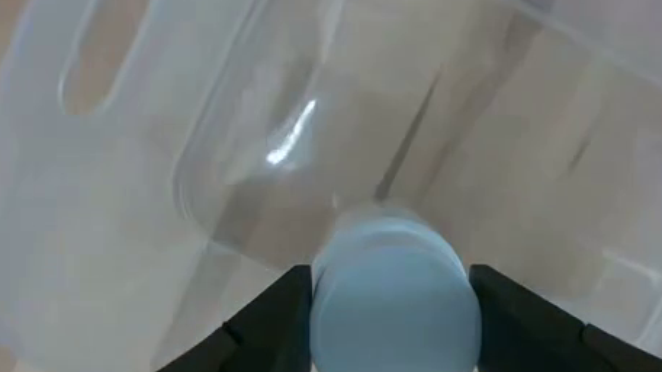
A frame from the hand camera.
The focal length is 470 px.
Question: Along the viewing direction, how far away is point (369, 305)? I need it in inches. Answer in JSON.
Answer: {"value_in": 3.6}

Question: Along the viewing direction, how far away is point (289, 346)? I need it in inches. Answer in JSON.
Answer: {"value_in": 2.9}

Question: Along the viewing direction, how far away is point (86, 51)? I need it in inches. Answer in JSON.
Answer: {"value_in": 6.4}

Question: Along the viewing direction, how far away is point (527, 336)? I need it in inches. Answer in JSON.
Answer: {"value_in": 3.1}

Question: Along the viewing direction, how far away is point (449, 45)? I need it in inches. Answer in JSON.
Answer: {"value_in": 6.2}

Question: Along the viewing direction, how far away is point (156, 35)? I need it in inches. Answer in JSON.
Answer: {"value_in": 6.4}

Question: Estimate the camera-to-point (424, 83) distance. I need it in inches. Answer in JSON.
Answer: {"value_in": 6.3}

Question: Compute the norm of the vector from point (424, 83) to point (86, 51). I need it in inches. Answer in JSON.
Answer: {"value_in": 4.4}

